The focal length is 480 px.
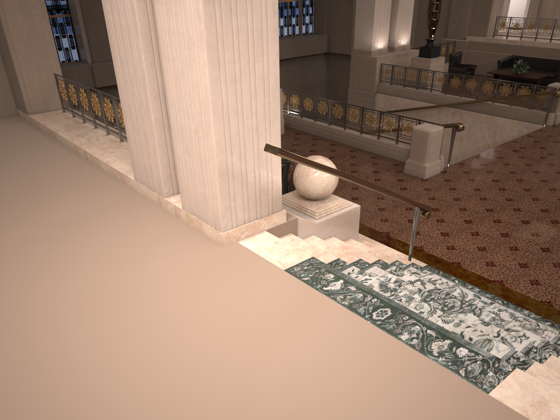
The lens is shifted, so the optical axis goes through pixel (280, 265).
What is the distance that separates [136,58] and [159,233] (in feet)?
5.19

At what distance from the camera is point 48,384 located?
2885mm

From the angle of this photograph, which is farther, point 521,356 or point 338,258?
point 338,258

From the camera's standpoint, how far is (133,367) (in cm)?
300

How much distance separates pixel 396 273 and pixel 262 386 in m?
2.21

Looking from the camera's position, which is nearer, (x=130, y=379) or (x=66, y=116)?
(x=130, y=379)

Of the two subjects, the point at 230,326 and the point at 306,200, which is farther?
the point at 306,200

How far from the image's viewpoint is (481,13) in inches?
618

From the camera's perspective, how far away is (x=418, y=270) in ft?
16.0

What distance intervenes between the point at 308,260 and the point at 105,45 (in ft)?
47.4

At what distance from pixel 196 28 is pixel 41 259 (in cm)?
232

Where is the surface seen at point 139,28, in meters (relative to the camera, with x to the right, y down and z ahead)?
(-1.21, -2.04, 4.14)

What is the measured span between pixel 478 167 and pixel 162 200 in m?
6.07

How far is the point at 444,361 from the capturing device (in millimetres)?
2989

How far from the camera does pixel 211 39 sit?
11.4ft

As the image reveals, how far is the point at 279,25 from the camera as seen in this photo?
19988 millimetres

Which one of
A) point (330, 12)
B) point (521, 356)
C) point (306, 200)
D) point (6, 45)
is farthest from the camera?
point (330, 12)

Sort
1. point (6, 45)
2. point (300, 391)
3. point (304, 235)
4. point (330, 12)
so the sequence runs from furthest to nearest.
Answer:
point (330, 12) → point (6, 45) → point (304, 235) → point (300, 391)

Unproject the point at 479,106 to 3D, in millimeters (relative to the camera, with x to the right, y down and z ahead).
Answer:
(4890, -3885, 11818)

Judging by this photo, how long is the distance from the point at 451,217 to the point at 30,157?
5.90m

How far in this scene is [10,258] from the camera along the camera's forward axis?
165 inches

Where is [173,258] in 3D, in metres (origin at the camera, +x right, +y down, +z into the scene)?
(-0.91, -0.05, 4.13)

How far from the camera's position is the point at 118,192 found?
17.8 ft
